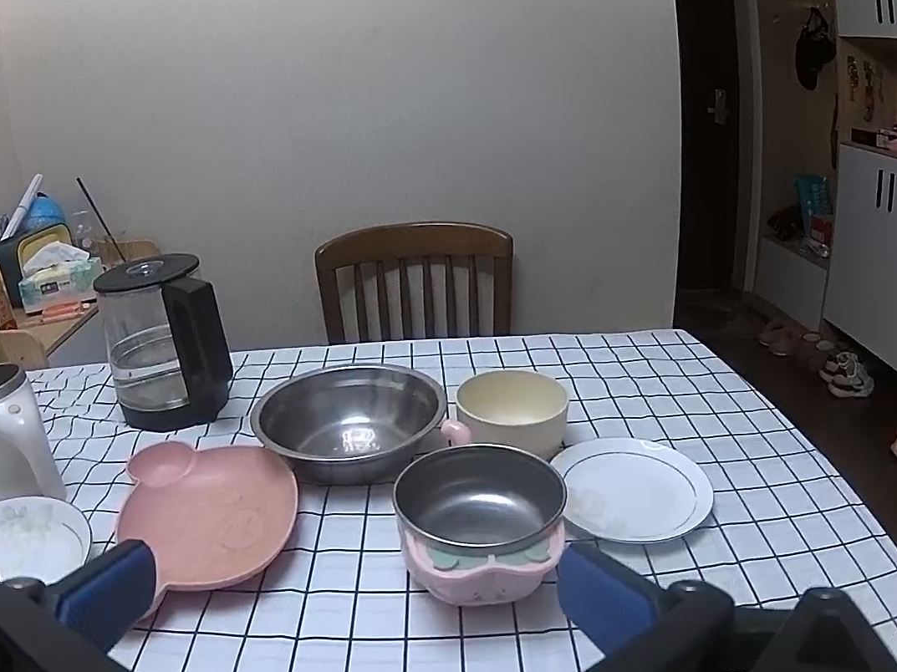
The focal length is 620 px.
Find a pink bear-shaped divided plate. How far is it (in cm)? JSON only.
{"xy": [216, 512], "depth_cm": 55.6}
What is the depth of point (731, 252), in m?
2.868
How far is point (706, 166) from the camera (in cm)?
265.0
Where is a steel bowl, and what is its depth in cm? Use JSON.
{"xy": [346, 425], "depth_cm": 66.8}
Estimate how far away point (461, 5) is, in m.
1.158
